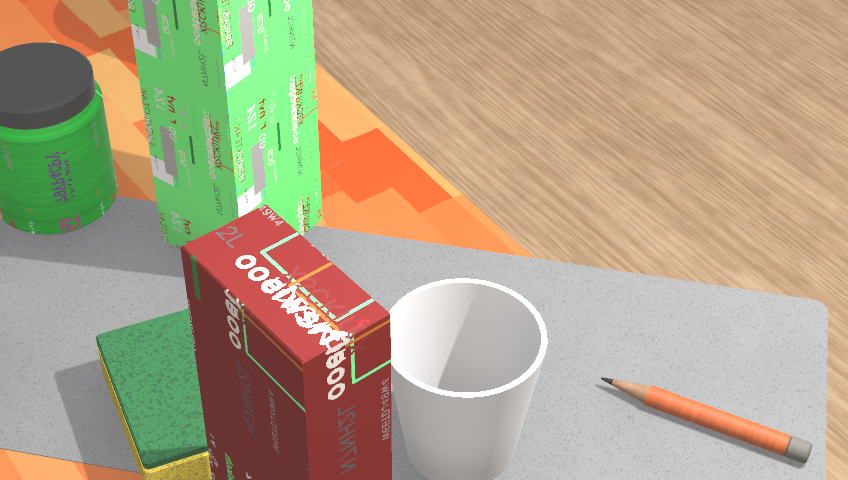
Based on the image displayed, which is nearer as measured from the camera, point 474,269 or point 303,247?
point 303,247

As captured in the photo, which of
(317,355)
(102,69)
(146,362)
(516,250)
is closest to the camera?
(317,355)

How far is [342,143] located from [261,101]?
16.7 cm

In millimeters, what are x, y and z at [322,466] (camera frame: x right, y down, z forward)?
(-42, 94, 620)

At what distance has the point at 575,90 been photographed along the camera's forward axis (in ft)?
7.467

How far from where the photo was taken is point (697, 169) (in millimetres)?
2138

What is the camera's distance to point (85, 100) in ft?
2.810

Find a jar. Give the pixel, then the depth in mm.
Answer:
[52,141], 849 mm

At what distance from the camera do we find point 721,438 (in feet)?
2.584

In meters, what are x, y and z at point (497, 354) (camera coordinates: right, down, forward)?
(0.038, 0.059, 0.773)

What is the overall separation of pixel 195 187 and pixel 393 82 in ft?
4.790

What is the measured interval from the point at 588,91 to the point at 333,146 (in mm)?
1353

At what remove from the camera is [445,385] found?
2.592 feet

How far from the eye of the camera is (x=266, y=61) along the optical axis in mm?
796

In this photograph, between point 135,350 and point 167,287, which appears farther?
point 167,287

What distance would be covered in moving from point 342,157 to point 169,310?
0.169m

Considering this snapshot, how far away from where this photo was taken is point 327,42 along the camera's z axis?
236.4 centimetres

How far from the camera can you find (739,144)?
218.1 cm
